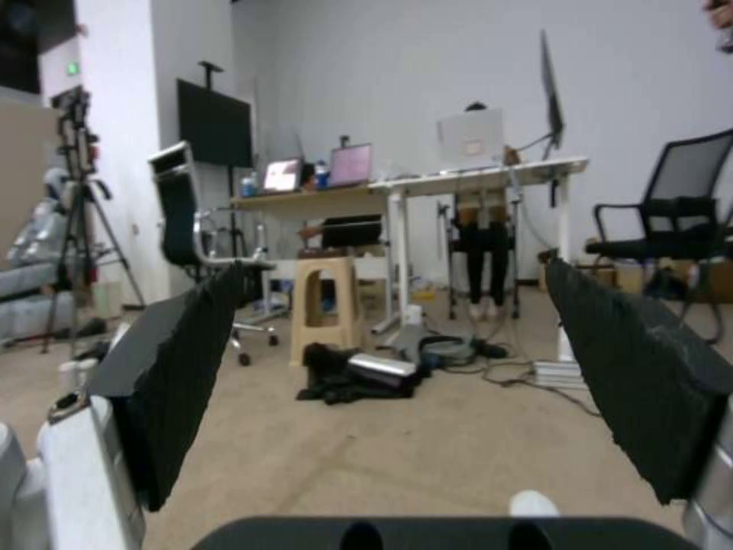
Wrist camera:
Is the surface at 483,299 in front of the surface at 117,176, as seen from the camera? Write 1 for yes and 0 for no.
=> 1
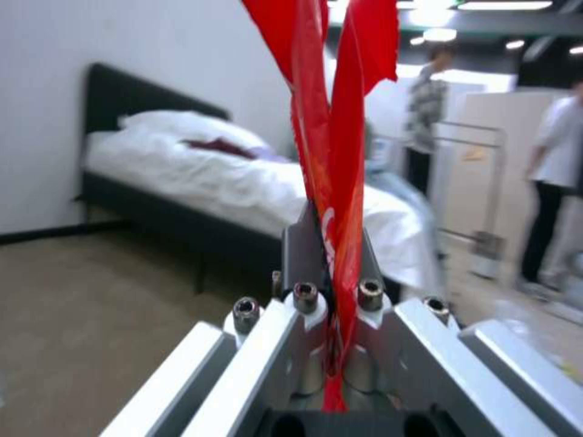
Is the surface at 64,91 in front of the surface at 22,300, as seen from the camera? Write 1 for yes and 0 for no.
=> 0
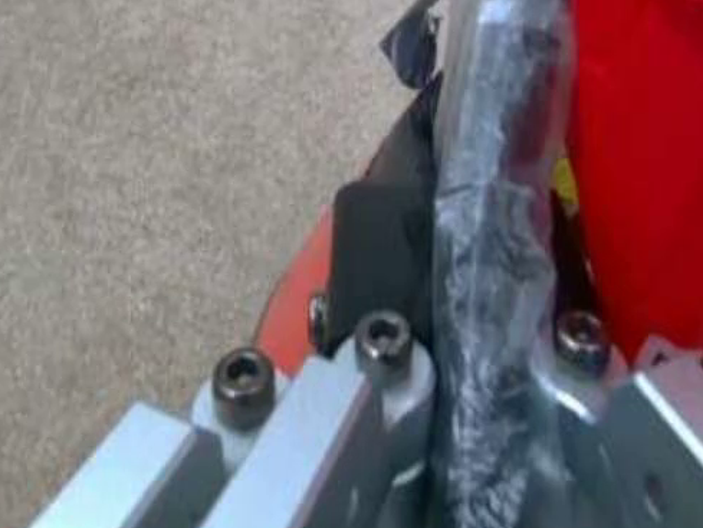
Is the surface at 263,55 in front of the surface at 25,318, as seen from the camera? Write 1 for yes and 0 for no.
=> 0
